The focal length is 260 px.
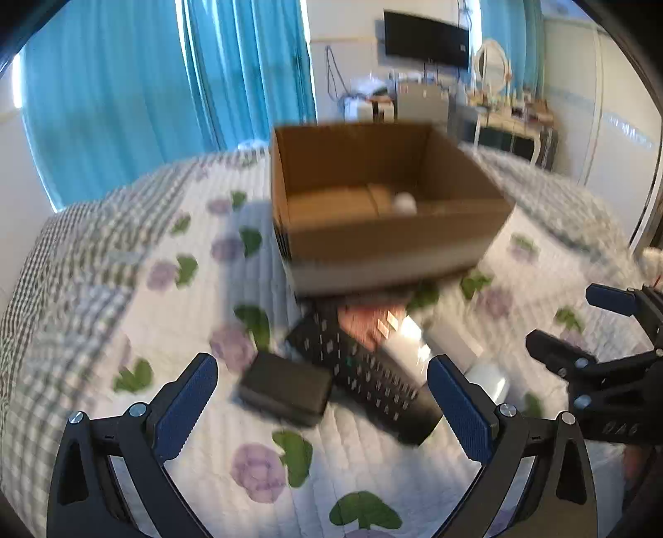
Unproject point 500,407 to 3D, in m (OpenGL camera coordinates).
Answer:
(0.060, -0.041, -0.062)

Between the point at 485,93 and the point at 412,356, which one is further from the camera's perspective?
the point at 485,93

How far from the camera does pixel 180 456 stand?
12.3 centimetres

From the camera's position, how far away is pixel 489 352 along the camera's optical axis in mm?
203

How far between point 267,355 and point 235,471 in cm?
9.3

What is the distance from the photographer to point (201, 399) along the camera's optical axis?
0.086m

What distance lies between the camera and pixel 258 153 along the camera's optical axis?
0.456 metres

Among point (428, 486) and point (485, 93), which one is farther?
point (485, 93)

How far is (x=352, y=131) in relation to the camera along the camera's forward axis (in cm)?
27.7

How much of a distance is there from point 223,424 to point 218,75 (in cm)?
223.2

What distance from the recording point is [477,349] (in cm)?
17.4

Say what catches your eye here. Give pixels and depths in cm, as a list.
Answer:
- black rectangular case [286, 389]: 16.8 cm
- open brown cardboard box [373, 231]: 17.0 cm

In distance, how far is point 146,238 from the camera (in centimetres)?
27.3

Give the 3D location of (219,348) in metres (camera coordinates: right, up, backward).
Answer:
(-0.089, -0.057, -0.203)

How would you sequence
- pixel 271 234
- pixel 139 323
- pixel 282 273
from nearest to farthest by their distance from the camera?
pixel 139 323 < pixel 282 273 < pixel 271 234

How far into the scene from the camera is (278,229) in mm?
161

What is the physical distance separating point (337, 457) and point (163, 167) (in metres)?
0.611

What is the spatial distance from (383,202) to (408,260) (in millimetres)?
154
